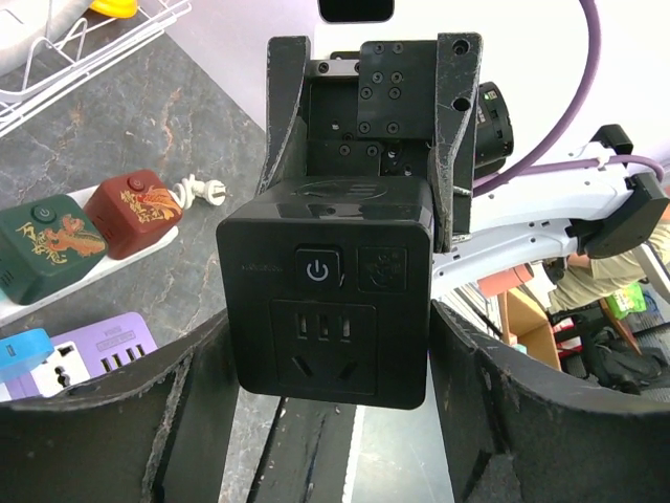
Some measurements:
**Question:** How far from the tips of my gripper is the white power strip seen at (13, 311)?
**Answer:** Distance from the fingertips to the white power strip seen at (13, 311): 286 mm.

**Question:** How far from the tips of my gripper is the black plug block seen at (327, 257)?
**Answer:** Distance from the fingertips to the black plug block seen at (327, 257): 45 mm.

